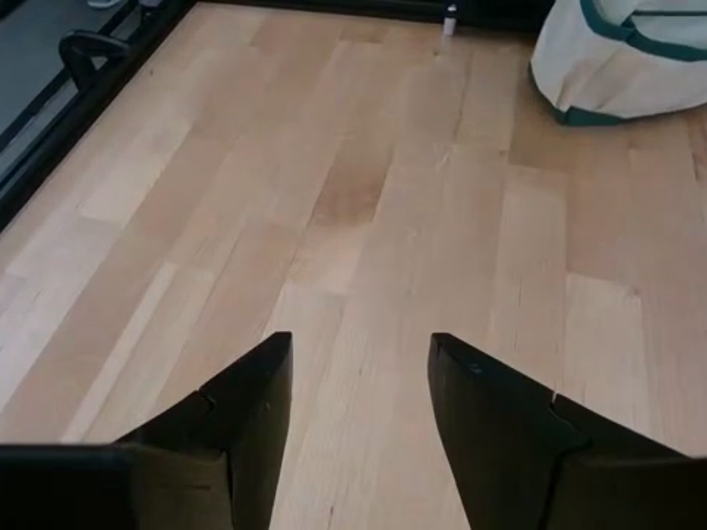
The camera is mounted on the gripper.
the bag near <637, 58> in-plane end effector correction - right by 23 centimeters; up by 8 centimeters
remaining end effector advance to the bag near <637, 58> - 29 centimeters
